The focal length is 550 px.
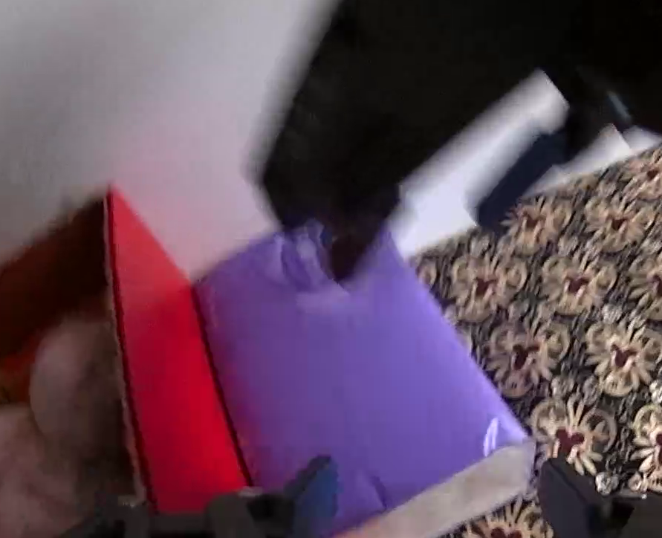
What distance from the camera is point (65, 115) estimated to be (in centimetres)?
22.2

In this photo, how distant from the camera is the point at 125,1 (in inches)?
7.86

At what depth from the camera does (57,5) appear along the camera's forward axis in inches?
7.47

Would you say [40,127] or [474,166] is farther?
[474,166]

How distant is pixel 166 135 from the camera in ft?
0.806

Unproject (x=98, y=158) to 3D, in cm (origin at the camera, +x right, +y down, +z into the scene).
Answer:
(-11.1, -5.3, 24.1)

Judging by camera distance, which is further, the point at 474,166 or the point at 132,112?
the point at 474,166

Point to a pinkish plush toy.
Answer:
(18, 433)

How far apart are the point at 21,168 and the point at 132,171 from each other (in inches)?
2.22

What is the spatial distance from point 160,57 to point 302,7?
0.065 m

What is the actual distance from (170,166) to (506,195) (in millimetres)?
160

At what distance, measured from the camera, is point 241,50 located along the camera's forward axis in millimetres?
231

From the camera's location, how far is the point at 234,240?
0.971 feet

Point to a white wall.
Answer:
[56,27]

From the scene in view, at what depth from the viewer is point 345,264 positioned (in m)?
0.160

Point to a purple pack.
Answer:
(353, 376)

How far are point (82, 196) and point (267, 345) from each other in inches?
4.65

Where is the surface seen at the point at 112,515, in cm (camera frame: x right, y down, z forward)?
(-4.3, 4.4, 9.1)

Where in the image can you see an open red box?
(151, 345)

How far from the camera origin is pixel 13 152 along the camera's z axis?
0.733ft
